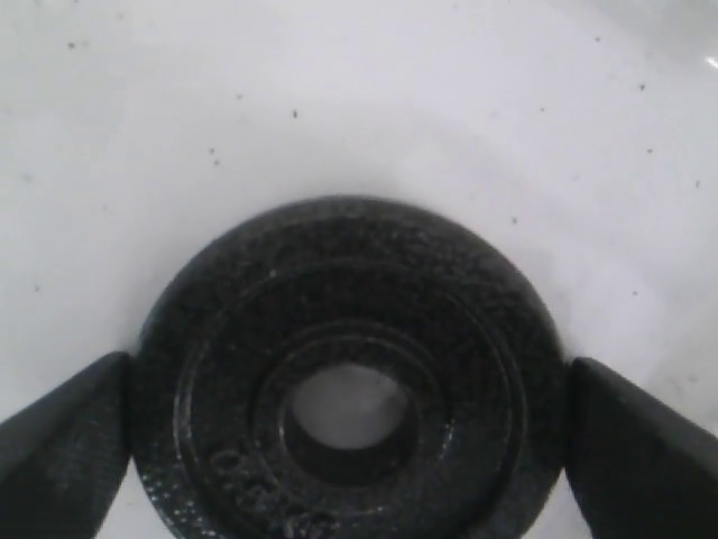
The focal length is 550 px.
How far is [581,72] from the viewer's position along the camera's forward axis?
11.0 cm

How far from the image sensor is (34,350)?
12.3 cm

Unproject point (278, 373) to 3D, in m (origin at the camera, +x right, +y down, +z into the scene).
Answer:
(-0.015, 0.025, 0.110)

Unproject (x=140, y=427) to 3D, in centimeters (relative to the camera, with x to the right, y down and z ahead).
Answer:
(-4.4, 3.7, 11.3)

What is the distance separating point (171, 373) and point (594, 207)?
92 millimetres

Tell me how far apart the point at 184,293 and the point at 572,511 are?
0.330 ft

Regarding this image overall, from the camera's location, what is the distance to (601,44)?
0.356 feet

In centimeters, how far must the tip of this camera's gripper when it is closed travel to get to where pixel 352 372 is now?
0.4

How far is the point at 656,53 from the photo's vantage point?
0.355 ft

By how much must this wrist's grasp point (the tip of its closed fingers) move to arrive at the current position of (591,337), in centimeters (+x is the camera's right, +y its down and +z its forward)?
(5.2, -1.2, 0.1)

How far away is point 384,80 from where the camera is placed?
0.364 ft

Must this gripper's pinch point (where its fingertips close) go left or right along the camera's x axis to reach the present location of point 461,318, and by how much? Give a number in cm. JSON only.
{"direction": "right", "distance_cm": 2.1}

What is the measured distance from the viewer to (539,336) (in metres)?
0.11

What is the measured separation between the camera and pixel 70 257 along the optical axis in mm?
119

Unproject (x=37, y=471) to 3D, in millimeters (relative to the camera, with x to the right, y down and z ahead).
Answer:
(-46, 33, 81)

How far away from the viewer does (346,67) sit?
111mm

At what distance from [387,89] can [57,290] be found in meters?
0.08

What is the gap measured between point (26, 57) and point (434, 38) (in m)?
0.08

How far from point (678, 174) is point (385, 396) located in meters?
0.08

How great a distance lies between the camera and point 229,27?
0.11m

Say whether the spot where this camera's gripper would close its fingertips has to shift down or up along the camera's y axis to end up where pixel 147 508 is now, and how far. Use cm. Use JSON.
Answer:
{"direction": "down", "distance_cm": 2.9}
